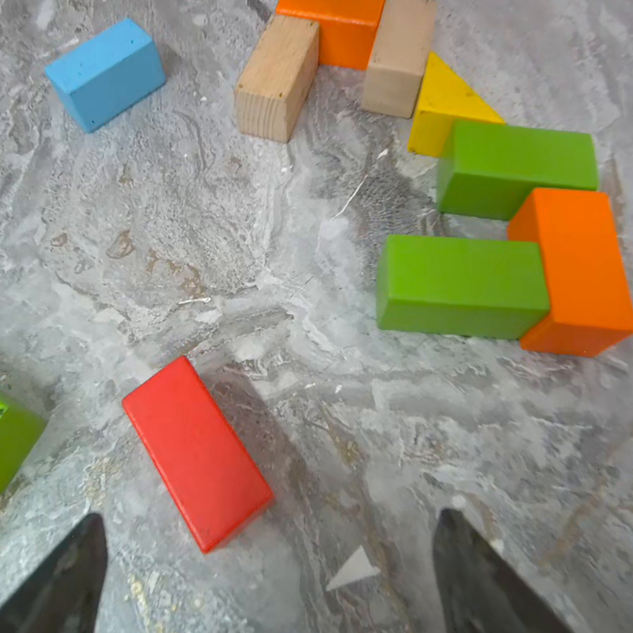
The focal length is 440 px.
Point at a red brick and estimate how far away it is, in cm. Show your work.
Pixel: (197, 454)
Opposite edges: (149, 378), (241, 528)
Span in pixels = sqrt((241 - 149)**2 + (528 - 378)**2) = 176 px
Physical span ~ 5.8 cm
Distance from the camera = focal length * physical span / span in pixels = 440 * 5.8 / 176 = 14.5 cm
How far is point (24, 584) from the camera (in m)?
0.073
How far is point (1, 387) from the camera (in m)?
0.197
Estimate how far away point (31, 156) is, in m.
0.254
